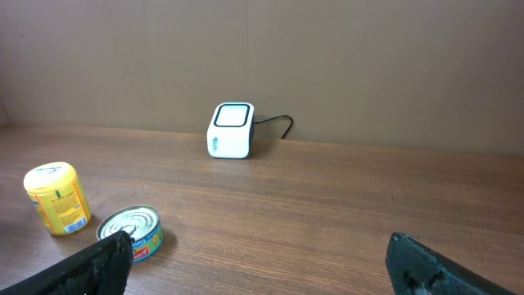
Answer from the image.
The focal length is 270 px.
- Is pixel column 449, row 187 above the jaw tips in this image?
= Yes.
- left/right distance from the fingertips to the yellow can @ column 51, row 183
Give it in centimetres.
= 26.7 to the left
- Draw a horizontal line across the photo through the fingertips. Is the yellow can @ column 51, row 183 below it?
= No.
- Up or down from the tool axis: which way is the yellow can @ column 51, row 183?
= down
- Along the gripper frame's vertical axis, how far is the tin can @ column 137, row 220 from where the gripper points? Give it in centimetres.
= 15.7 down
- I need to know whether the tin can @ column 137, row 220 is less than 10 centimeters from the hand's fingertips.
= No.
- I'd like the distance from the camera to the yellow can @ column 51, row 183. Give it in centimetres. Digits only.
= 33.6
